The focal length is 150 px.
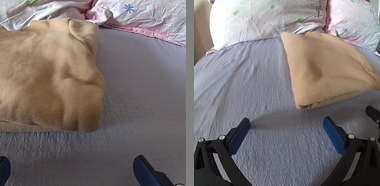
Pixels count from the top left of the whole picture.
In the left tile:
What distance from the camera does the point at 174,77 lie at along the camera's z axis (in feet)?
0.919

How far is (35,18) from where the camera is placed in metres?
0.355

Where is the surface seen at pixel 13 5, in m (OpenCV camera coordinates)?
(-0.199, -0.248, 0.315)

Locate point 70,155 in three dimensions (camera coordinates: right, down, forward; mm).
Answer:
(-22, 61, 136)

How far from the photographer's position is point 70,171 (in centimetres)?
12.5

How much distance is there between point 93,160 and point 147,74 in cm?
19.4

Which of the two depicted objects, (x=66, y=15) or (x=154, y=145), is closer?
(x=154, y=145)

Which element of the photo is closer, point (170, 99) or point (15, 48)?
point (15, 48)

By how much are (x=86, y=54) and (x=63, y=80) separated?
2.19 inches

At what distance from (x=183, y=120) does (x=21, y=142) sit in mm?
224

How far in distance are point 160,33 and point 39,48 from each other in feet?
1.338

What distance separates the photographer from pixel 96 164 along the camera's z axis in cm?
13.4

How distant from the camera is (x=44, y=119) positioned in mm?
121

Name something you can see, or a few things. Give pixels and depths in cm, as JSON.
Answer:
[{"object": "lilac sheet", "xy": [169, 115], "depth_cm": 20.1}]

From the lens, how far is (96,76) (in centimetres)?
16.5

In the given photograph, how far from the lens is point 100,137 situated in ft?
0.518

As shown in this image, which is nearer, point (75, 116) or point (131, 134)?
point (75, 116)

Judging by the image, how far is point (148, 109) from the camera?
20.3 centimetres
